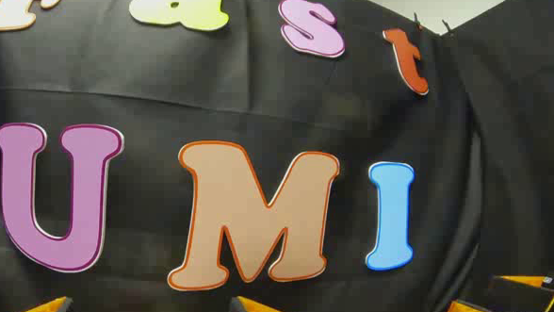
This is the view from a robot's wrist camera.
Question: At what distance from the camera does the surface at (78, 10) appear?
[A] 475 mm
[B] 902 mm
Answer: [A]

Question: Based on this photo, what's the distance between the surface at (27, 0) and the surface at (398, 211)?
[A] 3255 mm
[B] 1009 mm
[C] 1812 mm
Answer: [B]

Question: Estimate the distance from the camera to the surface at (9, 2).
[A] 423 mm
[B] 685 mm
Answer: [A]

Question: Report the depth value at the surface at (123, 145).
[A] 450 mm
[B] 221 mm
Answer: [A]

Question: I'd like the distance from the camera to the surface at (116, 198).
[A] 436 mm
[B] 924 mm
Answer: [A]

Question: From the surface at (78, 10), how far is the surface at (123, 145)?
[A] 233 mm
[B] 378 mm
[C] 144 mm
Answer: [B]

